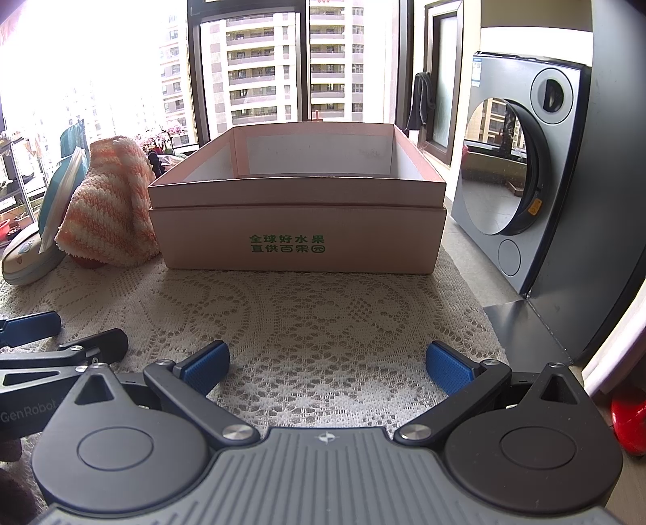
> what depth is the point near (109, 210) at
19.5 centimetres.
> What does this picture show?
An open pink box sits on a lace-covered surface in front of a robot gripper, with a front-loading washing machine to the right and apartment buildings outside the window.
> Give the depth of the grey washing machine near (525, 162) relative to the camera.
70.4 centimetres.
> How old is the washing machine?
Can't tell from the photo.
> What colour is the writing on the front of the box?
The writing is green.
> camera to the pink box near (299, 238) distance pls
19.4 centimetres.
